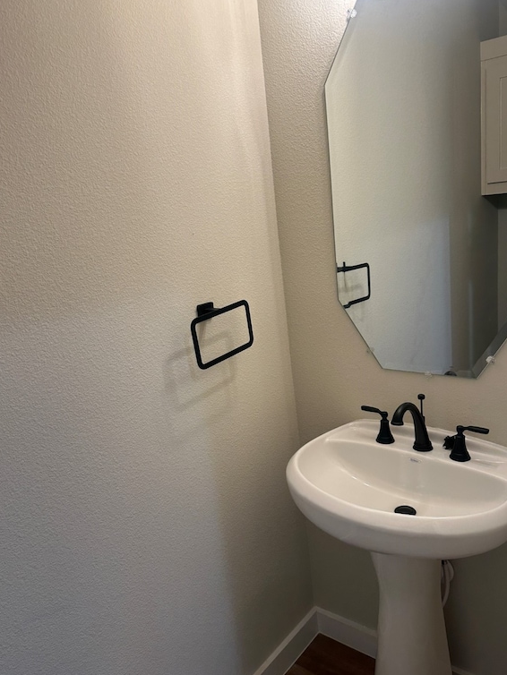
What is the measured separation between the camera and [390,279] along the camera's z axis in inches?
53.5

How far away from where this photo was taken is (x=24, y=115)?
89 cm

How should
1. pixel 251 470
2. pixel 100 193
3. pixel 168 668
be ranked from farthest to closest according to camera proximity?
pixel 251 470 > pixel 168 668 > pixel 100 193

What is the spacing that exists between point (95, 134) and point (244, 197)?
0.48 metres

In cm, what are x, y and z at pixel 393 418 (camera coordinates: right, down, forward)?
(36, 21, 125)

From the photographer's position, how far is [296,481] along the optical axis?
3.86 ft

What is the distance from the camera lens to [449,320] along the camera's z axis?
128 centimetres

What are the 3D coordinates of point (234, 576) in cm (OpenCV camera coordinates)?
(-6, 69, 141)

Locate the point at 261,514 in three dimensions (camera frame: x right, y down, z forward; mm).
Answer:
(23, 542, 1498)

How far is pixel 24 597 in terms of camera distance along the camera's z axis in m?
0.92

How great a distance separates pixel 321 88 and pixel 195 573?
1.33 m

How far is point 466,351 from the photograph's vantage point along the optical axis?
125 centimetres

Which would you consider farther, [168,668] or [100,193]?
[168,668]

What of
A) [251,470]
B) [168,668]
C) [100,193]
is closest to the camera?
[100,193]

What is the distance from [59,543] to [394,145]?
123 cm

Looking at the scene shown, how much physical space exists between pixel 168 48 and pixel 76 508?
1043 mm

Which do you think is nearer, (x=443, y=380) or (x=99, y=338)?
(x=99, y=338)

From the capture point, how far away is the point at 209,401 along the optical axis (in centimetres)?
130

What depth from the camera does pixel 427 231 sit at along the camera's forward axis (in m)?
1.28

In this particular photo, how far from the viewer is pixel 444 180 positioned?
124cm

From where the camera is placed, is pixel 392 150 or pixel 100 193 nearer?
pixel 100 193

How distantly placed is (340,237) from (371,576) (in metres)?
1.08

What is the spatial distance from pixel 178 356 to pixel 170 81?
64 cm
